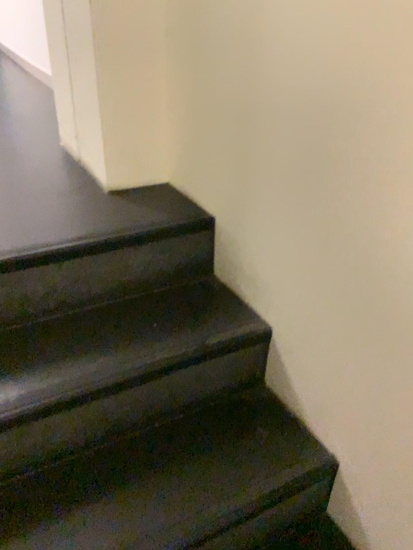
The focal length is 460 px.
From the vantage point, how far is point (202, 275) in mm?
1233

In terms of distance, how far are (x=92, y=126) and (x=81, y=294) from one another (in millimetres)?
535

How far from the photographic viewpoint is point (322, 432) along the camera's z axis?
0.96 metres

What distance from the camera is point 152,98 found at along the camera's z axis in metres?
1.24

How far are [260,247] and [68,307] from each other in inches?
18.5

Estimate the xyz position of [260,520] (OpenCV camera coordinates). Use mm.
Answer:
(106, 489, 899)

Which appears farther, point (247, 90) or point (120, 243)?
point (120, 243)

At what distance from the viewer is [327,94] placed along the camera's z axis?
73 cm

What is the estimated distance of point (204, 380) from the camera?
104 cm

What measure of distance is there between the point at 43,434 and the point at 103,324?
272 millimetres

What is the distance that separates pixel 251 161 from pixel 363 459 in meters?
0.63

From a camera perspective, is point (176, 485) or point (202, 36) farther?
point (202, 36)

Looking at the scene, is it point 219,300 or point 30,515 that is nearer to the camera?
point 30,515

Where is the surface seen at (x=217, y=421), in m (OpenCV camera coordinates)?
(0.03, 0.35, 1.05)

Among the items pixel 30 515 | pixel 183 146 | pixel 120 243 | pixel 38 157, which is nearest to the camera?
pixel 30 515

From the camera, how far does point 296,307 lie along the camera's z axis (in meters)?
0.93

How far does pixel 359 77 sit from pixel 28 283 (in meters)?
0.77

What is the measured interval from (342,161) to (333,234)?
13cm

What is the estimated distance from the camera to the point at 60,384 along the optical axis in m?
0.90

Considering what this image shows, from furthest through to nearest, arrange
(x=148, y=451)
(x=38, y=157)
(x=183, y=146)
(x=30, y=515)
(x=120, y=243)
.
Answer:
1. (x=38, y=157)
2. (x=183, y=146)
3. (x=120, y=243)
4. (x=148, y=451)
5. (x=30, y=515)

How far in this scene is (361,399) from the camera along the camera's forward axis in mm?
823

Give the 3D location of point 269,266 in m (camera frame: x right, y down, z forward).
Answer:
(0.14, -0.01, 1.00)

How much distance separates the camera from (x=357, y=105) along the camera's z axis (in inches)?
26.9
